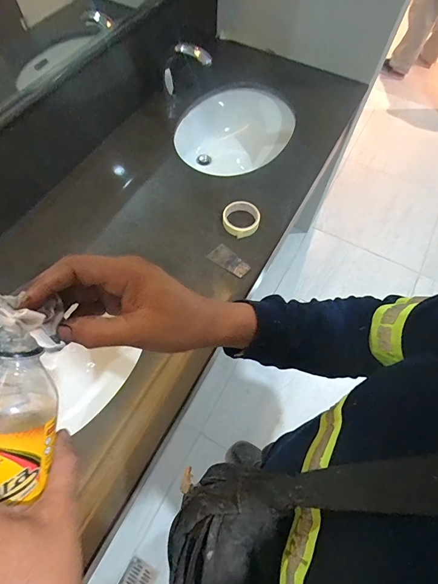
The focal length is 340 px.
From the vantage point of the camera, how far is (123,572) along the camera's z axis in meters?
1.203

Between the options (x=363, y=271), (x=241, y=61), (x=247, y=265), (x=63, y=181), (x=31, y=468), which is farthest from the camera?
(x=363, y=271)

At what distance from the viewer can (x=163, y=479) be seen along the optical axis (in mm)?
1328

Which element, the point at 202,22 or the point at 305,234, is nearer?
the point at 202,22

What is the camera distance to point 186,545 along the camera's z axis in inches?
12.69

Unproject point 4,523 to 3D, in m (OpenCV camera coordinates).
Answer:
(-0.127, 0.138, 0.199)

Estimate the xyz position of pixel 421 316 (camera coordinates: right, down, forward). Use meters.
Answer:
(0.197, 0.024, 0.327)

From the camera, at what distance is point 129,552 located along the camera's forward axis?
1221mm

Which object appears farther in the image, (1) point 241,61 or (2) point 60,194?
(1) point 241,61

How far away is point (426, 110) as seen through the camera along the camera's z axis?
7.417 feet

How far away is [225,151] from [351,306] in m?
0.995

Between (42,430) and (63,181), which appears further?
(63,181)

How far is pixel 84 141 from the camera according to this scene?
35.92 inches

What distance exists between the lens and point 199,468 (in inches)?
53.35

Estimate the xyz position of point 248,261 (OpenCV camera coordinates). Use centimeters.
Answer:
(7.2, -7.4, 80.9)

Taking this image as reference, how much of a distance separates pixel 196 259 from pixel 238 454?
911mm

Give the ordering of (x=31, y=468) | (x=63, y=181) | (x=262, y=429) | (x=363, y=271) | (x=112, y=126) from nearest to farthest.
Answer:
1. (x=31, y=468)
2. (x=63, y=181)
3. (x=112, y=126)
4. (x=262, y=429)
5. (x=363, y=271)

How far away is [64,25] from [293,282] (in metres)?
1.492

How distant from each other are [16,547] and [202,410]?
124.2 cm

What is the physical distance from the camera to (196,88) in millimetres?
1052

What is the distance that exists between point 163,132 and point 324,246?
43.71 inches

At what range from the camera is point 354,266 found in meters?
1.840

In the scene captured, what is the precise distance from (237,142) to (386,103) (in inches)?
68.66
